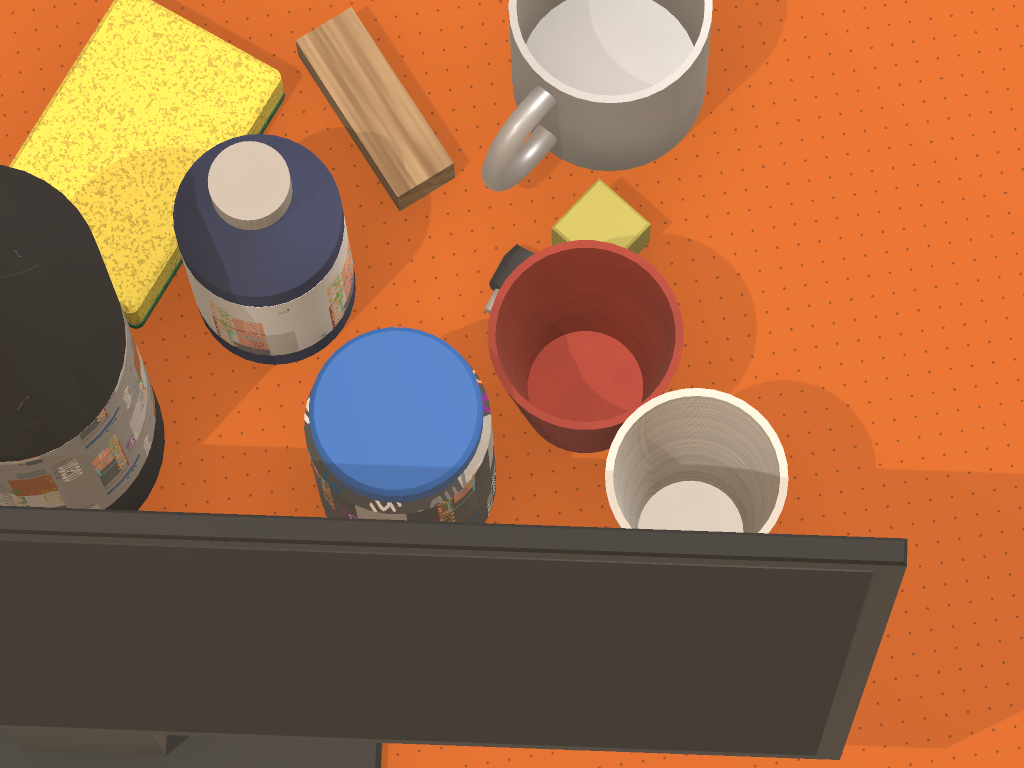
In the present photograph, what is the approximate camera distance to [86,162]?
5.792 ft

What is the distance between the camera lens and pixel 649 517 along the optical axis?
175.1 centimetres

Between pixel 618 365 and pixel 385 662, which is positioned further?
pixel 618 365

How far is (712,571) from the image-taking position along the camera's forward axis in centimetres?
129.2

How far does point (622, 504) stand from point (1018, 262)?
20.5 cm

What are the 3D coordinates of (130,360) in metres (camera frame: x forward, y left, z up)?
(1.632, 0.138, 0.009)

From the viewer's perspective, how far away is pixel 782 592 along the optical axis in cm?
131.8

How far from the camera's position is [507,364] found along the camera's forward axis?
171.0 cm

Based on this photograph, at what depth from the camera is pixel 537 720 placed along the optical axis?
5.092ft

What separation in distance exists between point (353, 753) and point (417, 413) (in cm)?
15.8

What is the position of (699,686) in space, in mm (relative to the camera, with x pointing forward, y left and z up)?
(1475, -61, -99)

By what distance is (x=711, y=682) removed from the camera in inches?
57.75

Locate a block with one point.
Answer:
(375, 109)

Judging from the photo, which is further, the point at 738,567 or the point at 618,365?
the point at 618,365

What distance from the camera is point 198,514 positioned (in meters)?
1.282

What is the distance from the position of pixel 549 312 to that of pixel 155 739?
225 millimetres

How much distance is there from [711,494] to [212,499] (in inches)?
7.67

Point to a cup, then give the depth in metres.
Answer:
(697, 466), 1.738 metres

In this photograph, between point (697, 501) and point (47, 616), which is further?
point (697, 501)
